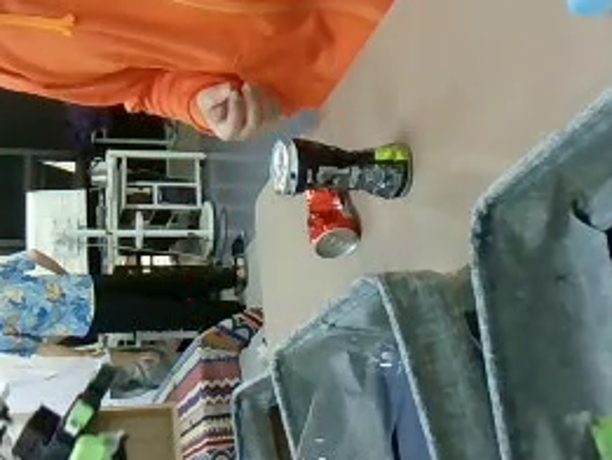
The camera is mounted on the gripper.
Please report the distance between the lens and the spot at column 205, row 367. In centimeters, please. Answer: 233.1 cm
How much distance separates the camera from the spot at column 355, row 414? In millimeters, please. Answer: 852 mm
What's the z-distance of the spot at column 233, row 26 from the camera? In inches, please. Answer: 41.5 in
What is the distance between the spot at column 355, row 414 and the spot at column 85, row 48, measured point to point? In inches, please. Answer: 23.3 in
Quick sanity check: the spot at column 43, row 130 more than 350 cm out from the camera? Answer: yes
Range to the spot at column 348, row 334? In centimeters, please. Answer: 77.4 cm
